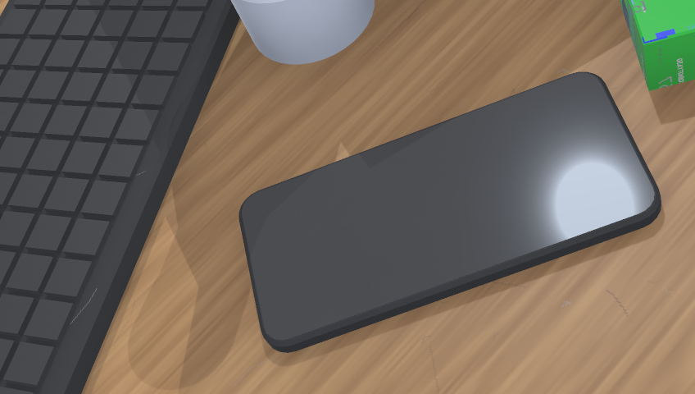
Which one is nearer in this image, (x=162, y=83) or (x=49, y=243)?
(x=49, y=243)

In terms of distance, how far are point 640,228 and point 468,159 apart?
0.232 feet

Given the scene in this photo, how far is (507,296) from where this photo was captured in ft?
1.29

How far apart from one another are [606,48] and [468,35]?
2.34 inches

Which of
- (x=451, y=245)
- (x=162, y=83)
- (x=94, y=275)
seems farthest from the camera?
(x=162, y=83)

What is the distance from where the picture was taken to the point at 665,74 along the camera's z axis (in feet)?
1.37

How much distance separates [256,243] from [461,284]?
86mm

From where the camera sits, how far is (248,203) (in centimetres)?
44.3

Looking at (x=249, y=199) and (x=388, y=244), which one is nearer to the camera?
(x=388, y=244)

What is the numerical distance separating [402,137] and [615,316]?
0.11m

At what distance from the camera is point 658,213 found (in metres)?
0.39

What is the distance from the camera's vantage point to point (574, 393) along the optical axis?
1.205 ft

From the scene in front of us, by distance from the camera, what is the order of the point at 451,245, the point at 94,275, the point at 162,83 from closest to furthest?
the point at 451,245, the point at 94,275, the point at 162,83

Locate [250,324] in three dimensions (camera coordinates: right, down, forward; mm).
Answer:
(-37, 49, 421)

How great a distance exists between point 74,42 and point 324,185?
0.16 meters

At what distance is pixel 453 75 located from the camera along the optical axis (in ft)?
1.51

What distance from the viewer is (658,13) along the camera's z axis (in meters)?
0.41

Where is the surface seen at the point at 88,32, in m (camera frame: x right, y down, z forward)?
(-0.122, -0.078, 0.519)

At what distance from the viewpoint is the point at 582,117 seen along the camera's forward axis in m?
0.42

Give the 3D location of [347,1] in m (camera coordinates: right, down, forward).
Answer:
(0.000, -0.084, 0.472)

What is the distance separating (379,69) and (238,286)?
115mm

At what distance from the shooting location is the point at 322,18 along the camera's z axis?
46.9 centimetres
